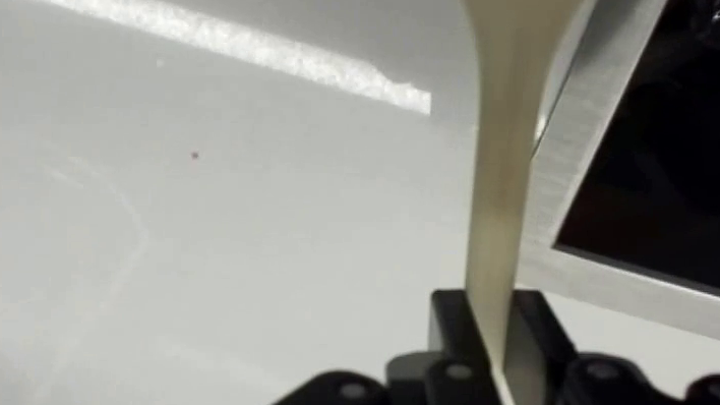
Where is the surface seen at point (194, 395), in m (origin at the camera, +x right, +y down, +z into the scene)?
(-0.066, 0.077, 0.291)

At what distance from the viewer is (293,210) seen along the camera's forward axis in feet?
0.827

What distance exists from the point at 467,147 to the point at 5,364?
0.202m

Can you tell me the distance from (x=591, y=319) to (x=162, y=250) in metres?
0.153

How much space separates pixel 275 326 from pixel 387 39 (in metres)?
0.112

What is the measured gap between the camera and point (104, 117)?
244 mm

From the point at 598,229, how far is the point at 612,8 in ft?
0.258

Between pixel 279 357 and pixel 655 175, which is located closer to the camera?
pixel 279 357

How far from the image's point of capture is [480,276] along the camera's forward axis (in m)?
0.172

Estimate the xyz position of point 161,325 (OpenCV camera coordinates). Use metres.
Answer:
(-0.075, 0.046, 0.277)

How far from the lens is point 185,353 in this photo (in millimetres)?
282

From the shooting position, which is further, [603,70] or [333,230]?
[333,230]

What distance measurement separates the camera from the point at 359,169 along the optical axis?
24.4 cm

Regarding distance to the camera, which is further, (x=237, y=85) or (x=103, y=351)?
(x=103, y=351)

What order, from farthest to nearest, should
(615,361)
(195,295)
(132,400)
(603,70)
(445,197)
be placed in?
(132,400)
(195,295)
(445,197)
(603,70)
(615,361)

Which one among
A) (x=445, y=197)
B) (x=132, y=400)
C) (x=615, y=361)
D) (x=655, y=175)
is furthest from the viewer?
(x=655, y=175)

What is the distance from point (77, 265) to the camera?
10.60 inches

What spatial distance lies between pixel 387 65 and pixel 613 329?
122mm

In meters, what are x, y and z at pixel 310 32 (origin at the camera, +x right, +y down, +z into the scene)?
(-0.015, -0.050, 0.227)

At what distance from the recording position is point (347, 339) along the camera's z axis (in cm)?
27.2

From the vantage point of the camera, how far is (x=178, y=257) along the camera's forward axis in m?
0.264

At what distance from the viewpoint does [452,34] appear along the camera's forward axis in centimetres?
22.3

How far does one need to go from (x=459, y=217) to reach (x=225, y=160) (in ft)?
0.260
